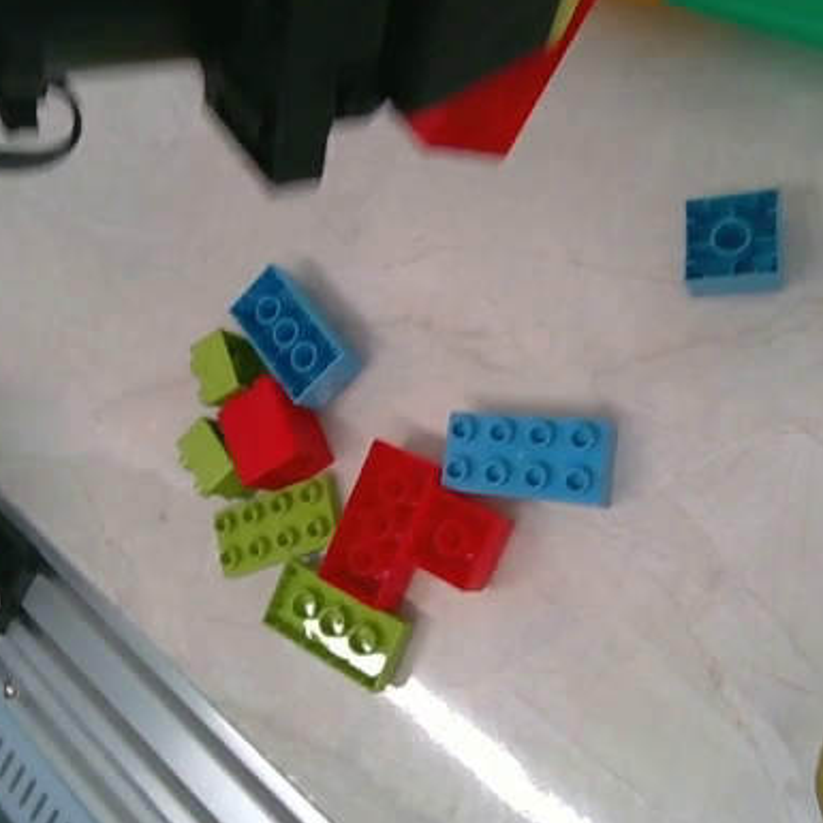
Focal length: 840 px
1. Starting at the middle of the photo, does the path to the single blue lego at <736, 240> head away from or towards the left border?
away from
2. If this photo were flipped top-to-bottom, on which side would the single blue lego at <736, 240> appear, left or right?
right
